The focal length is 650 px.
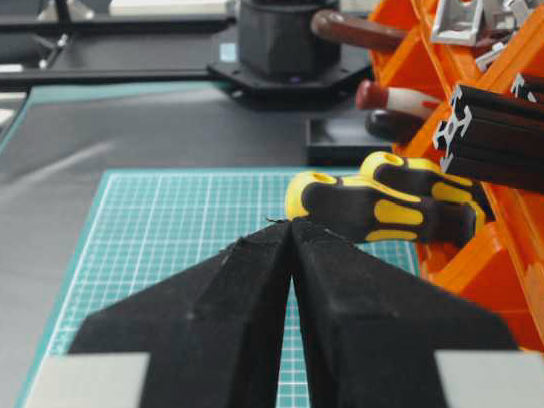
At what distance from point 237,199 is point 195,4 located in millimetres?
559

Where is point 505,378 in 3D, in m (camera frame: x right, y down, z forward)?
(0.024, 0.018, 0.066)

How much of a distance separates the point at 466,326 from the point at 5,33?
932mm

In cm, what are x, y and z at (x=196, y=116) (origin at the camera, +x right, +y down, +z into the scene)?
(-8.1, -9.4, 70.2)

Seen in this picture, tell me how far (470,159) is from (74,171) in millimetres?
516

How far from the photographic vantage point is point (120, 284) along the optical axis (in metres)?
0.513

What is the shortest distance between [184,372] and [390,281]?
3.8 centimetres

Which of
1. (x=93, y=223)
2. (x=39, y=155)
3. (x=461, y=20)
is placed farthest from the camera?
(x=39, y=155)

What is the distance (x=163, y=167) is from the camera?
633 millimetres

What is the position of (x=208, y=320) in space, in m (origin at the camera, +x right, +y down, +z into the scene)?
(-0.007, 0.014, 0.077)

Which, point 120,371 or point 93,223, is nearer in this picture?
point 120,371

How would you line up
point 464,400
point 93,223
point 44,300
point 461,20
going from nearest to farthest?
point 464,400
point 461,20
point 44,300
point 93,223

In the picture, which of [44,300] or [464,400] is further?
[44,300]

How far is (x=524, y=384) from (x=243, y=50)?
0.708 m

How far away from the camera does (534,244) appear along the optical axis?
0.177 m

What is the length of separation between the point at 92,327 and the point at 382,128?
312 mm

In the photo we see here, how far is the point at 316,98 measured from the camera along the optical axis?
2.377ft

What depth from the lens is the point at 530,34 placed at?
21.1 cm

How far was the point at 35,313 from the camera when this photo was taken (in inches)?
19.50

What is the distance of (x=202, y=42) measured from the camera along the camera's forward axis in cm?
85.1

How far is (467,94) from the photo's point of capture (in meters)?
0.181

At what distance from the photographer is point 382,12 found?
1.660 feet

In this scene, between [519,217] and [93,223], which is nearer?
[519,217]
